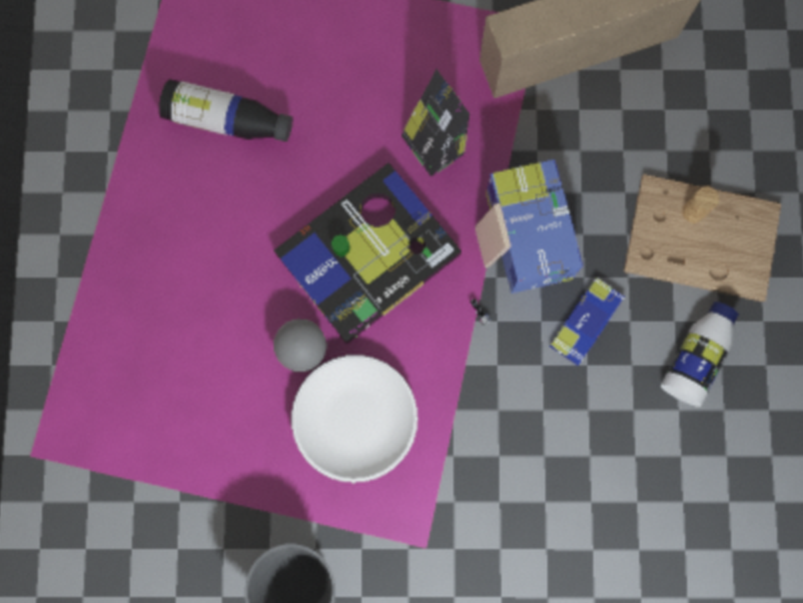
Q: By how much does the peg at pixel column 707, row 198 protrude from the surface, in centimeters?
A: 6.0 centimetres
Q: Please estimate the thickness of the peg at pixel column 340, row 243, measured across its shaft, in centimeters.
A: 1.9 centimetres
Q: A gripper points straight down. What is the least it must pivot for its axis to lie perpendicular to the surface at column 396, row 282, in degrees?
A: 1°
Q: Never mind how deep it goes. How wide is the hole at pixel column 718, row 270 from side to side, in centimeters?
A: 2.2 centimetres
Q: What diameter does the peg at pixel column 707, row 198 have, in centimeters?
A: 2.5 centimetres
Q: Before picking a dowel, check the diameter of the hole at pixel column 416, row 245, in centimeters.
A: 1.9 centimetres
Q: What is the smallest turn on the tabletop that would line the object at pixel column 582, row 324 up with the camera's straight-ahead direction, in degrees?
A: 39°
